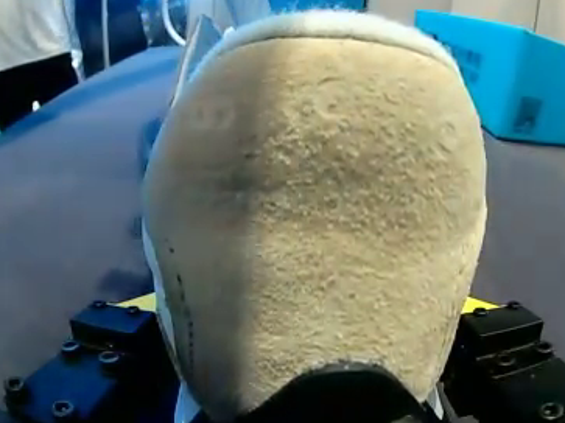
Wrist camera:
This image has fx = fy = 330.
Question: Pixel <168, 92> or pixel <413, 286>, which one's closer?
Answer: pixel <413, 286>

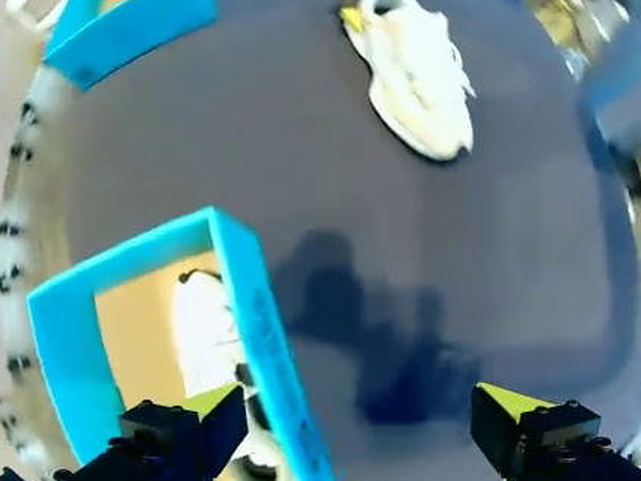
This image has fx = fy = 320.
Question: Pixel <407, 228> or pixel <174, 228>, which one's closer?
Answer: pixel <174, 228>

